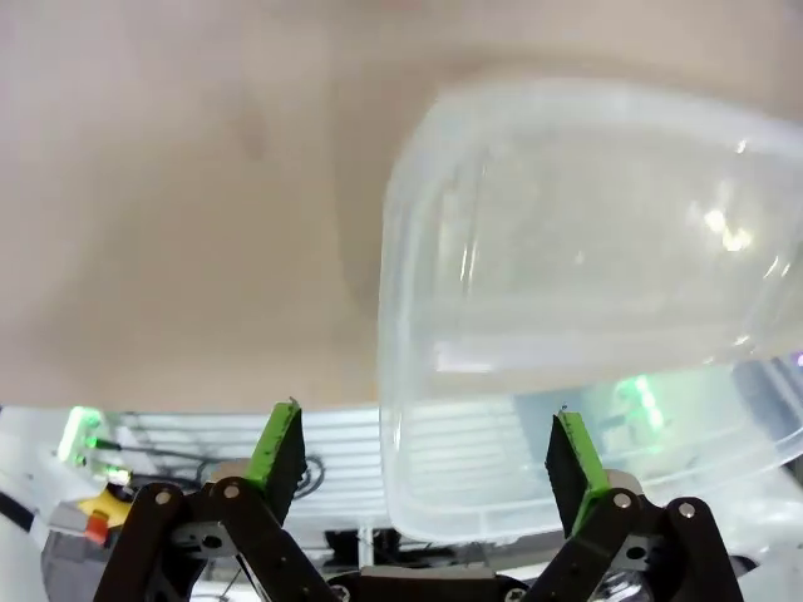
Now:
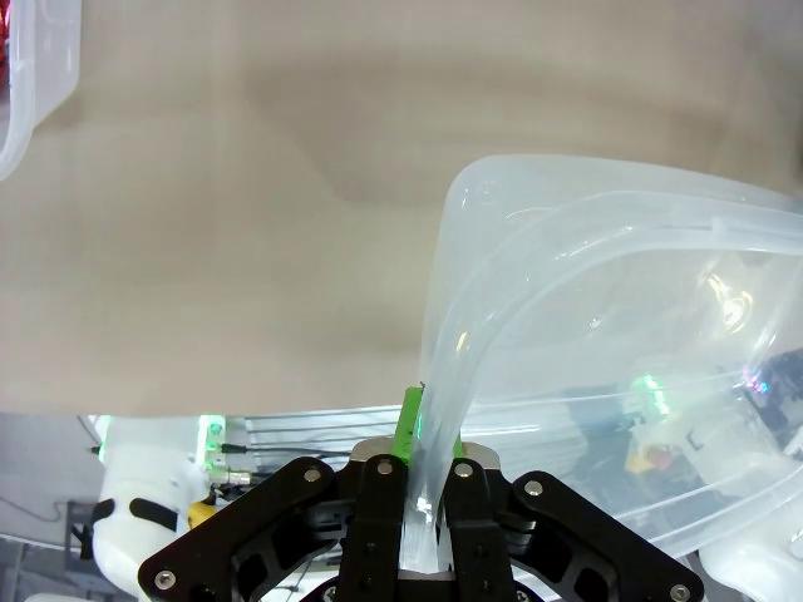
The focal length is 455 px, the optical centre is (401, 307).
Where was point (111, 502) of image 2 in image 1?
out of view
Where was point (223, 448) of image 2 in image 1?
[97, 444]
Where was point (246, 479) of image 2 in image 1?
[125, 479]
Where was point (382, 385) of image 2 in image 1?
[125, 385]
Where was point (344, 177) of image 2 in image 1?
out of view
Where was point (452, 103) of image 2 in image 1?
out of view
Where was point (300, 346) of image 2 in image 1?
[25, 333]
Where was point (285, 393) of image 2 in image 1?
[43, 387]
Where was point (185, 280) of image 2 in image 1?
out of view
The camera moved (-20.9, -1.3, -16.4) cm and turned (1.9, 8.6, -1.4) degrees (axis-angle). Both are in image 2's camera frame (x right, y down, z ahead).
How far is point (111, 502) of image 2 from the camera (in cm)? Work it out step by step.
Match in image 1: out of view, so can't triangulate
Depth ≈ 39.3 cm
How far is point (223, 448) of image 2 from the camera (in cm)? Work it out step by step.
Match in image 1: (97, 444)
Lens distortion: too large to triangulate
Depth ≈ 57.0 cm
